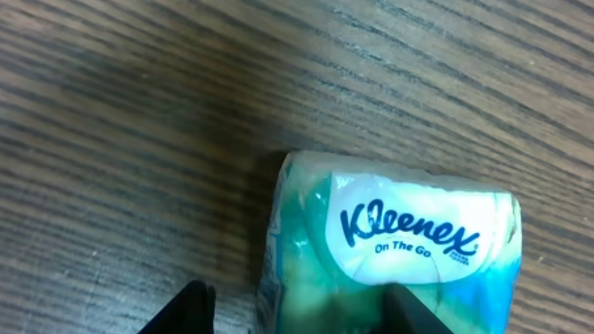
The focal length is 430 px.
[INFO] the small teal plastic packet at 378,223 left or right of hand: right
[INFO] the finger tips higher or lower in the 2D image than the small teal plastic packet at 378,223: lower
